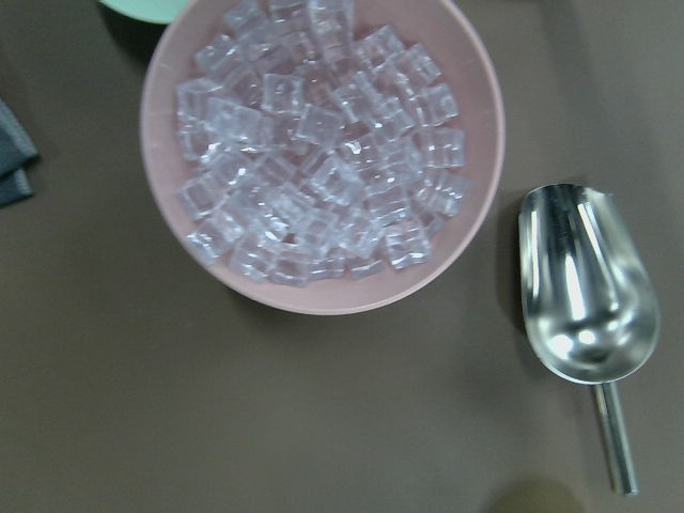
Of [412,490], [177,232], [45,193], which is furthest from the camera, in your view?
[412,490]

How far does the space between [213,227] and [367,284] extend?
0.11 meters

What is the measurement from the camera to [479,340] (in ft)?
1.32

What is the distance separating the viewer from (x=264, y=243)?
33.5 cm

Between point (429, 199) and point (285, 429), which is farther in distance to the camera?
point (285, 429)

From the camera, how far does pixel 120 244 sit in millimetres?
368

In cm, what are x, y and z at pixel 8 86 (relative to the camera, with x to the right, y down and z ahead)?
(-23.3, -11.7, 34.1)

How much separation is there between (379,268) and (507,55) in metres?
0.18

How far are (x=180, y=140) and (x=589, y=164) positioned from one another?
29.9 cm

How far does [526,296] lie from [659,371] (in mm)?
156

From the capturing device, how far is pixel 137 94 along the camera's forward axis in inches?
13.72

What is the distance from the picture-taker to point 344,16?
319mm

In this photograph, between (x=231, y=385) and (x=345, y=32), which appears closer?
(x=345, y=32)

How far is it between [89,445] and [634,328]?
431 mm

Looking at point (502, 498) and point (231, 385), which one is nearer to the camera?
point (231, 385)

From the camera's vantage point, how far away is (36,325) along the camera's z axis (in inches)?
14.80

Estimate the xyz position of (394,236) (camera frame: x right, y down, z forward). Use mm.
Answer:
(36, -13, 344)

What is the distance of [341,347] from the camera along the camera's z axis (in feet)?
1.30

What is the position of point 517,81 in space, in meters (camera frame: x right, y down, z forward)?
(0.129, -0.128, 0.364)

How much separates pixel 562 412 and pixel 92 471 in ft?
1.29

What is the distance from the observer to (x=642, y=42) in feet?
1.20

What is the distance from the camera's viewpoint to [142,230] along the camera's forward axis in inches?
14.46

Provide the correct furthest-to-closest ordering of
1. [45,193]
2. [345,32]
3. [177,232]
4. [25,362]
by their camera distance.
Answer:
[25,362] → [45,193] → [345,32] → [177,232]
